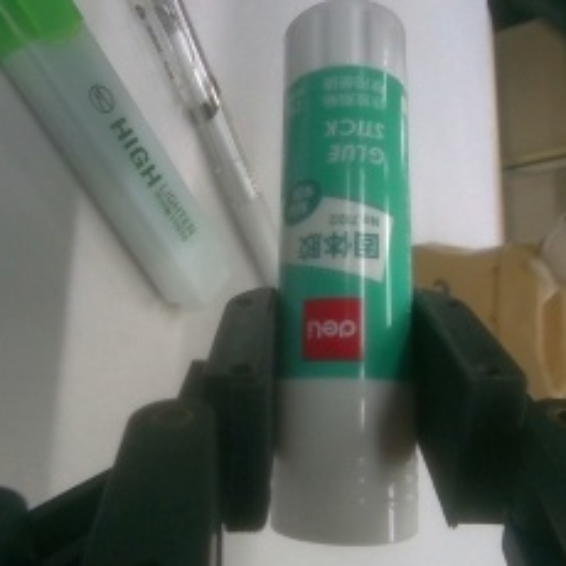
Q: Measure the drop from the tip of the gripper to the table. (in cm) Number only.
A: 6.8
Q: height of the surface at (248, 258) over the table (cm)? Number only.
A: 0.0
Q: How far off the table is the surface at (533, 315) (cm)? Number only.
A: 7.2
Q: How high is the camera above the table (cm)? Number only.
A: 12.8
